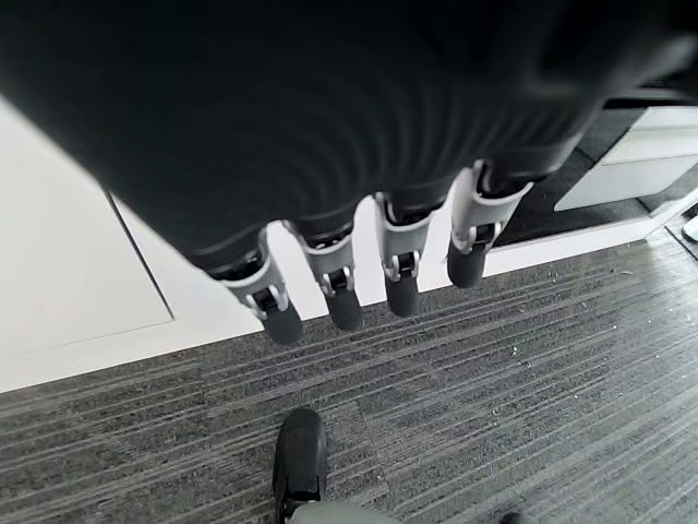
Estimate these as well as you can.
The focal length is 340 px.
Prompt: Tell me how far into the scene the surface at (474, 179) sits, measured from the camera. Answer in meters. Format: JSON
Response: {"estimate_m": 0.08}

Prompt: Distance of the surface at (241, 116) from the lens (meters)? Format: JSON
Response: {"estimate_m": 0.04}

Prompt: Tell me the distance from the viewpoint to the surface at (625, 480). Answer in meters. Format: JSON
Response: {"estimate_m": 0.74}

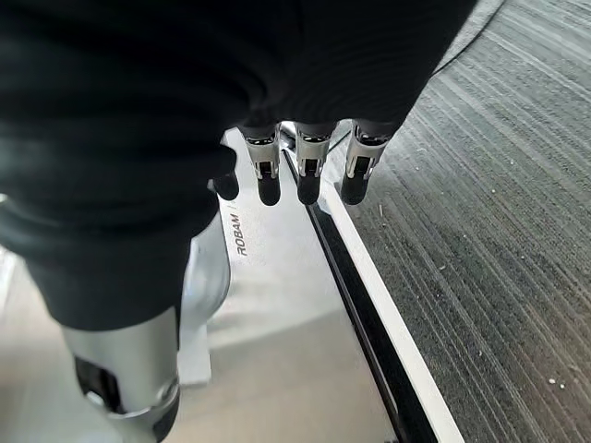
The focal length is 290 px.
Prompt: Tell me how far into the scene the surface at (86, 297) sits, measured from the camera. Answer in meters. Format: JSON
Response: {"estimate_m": 0.06}

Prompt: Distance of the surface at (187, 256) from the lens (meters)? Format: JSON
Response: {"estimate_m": 0.07}

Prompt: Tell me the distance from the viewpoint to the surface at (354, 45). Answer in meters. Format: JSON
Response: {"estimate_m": 0.06}

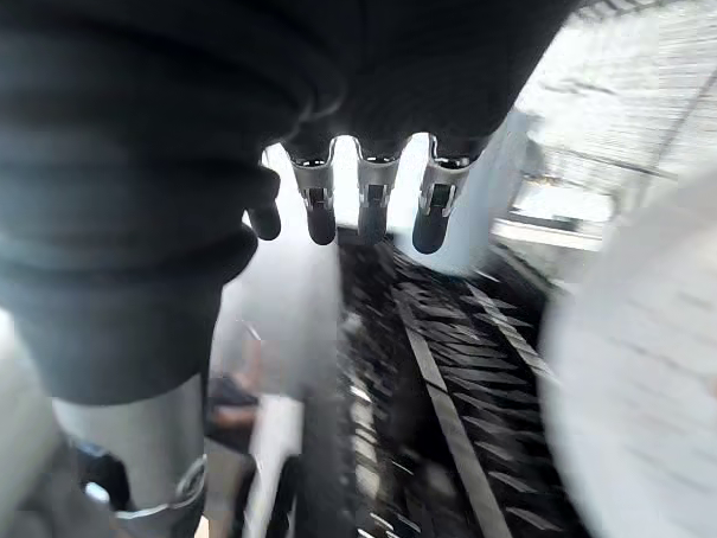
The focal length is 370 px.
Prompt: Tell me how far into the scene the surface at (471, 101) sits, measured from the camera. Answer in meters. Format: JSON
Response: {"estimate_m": 0.08}

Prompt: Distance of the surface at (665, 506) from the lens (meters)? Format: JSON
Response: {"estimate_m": 0.20}

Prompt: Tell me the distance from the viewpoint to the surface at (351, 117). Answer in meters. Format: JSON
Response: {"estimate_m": 0.08}

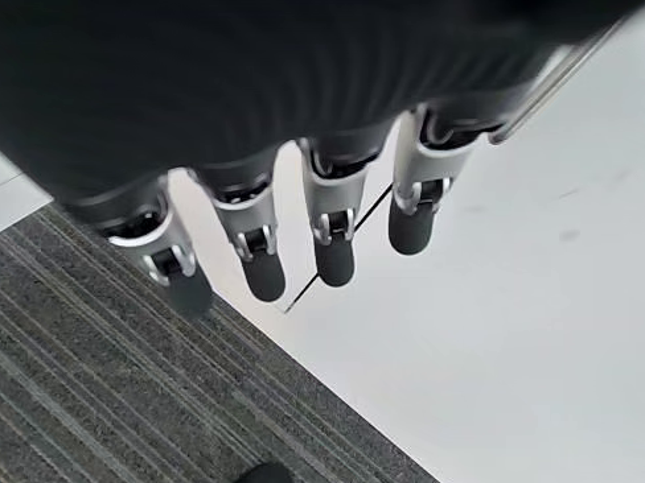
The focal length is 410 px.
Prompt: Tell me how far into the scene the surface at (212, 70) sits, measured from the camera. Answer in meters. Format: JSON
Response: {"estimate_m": 0.06}

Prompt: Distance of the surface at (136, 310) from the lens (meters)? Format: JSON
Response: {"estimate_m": 0.60}

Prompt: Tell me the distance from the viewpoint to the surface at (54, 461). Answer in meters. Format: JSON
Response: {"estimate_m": 0.52}

